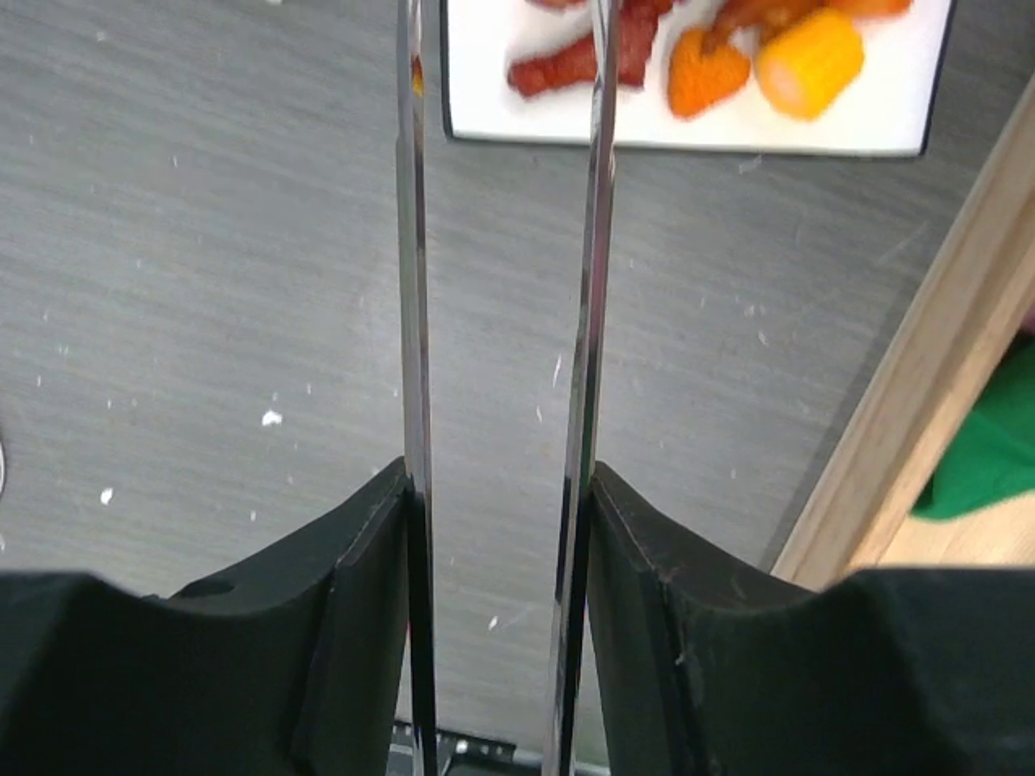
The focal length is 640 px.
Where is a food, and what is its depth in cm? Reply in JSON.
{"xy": [814, 60], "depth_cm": 24.5}
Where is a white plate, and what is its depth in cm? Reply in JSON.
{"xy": [878, 120], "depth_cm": 27.4}
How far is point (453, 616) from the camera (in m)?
0.393
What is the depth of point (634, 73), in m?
0.257
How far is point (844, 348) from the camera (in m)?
0.340
